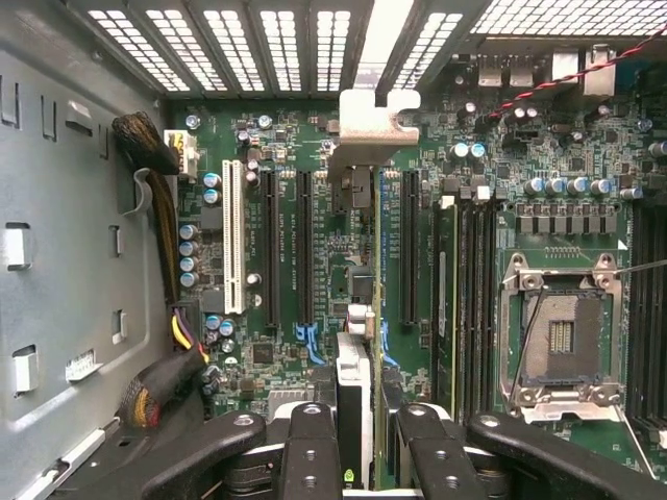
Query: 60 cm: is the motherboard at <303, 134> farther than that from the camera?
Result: no
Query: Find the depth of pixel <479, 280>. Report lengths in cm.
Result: 24.6 cm
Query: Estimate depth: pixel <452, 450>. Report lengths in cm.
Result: 9.2 cm
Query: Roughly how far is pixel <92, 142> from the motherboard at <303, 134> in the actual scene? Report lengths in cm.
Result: 11.3 cm
